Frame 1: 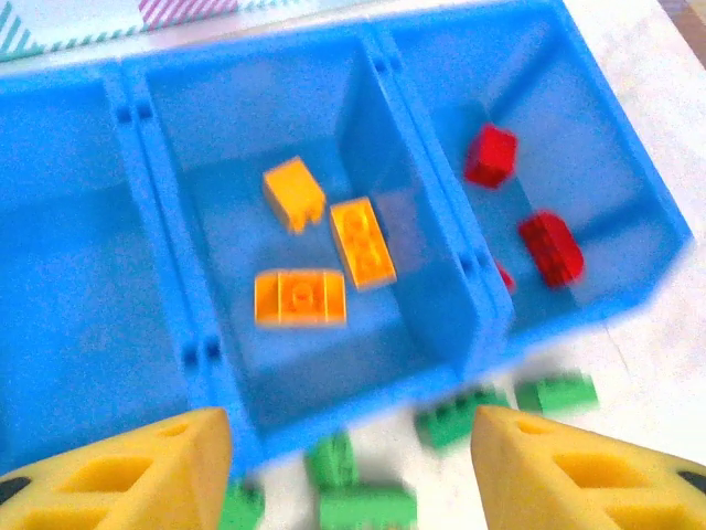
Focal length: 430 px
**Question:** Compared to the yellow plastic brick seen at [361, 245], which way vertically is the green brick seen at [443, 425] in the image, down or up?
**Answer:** down

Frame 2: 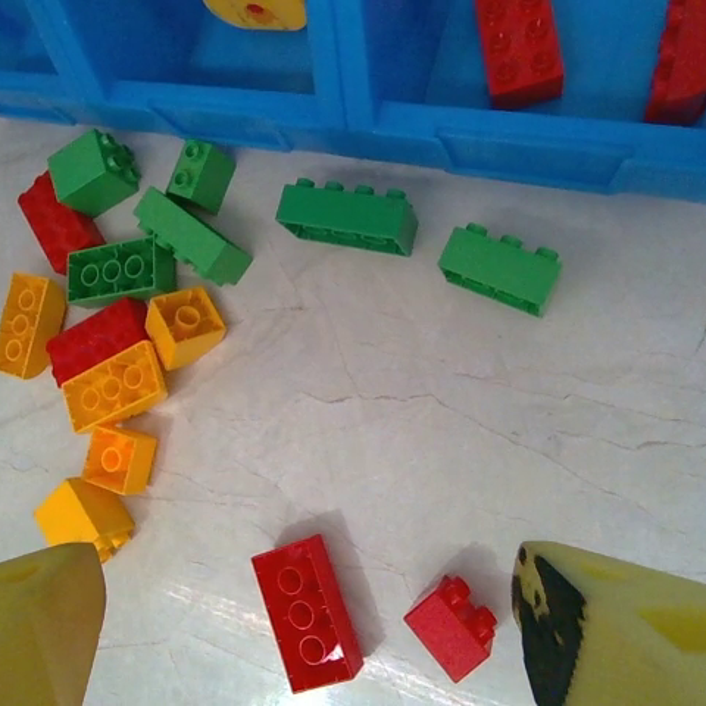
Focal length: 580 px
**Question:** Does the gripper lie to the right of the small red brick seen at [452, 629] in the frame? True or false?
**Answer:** False

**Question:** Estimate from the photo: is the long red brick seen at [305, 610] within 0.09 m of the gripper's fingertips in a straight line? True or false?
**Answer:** False

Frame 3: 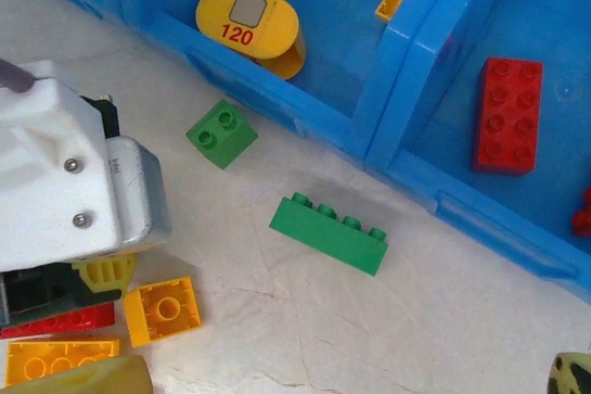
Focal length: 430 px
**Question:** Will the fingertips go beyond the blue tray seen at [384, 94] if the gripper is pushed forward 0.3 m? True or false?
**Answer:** True

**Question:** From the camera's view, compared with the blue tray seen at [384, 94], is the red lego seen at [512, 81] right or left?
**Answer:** right

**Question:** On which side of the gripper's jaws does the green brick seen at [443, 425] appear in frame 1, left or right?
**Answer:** right

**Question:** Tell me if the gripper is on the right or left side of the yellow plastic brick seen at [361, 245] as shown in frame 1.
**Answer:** left

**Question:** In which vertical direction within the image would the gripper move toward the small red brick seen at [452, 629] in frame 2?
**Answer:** down

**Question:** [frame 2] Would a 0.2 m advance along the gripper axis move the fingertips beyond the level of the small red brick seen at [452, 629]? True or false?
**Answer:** True

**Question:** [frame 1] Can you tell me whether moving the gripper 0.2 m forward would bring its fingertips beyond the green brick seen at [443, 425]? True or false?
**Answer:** True

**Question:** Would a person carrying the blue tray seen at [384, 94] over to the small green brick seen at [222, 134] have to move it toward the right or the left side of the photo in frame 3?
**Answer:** left

